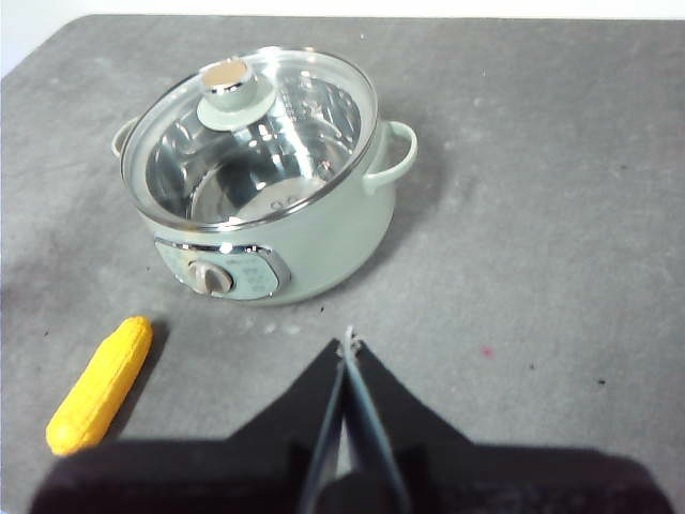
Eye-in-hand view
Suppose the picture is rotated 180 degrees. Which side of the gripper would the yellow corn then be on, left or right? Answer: right
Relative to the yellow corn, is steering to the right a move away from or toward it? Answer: away from
